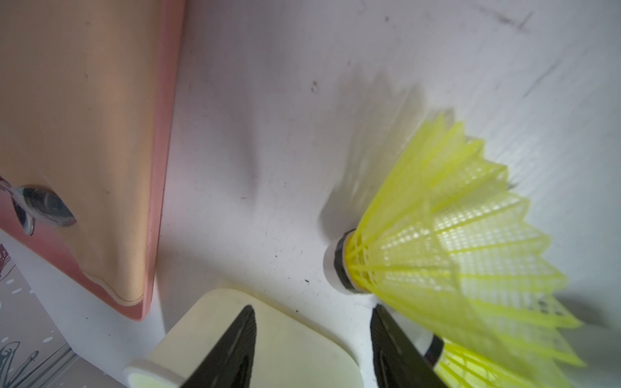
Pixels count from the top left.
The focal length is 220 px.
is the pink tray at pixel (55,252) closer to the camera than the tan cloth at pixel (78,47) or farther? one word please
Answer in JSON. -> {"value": "farther"}
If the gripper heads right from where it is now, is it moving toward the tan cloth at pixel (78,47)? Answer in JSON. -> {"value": false}
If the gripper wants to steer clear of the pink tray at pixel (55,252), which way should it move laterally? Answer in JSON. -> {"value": "right"}
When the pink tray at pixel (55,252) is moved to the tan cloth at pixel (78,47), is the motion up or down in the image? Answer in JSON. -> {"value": "up"}
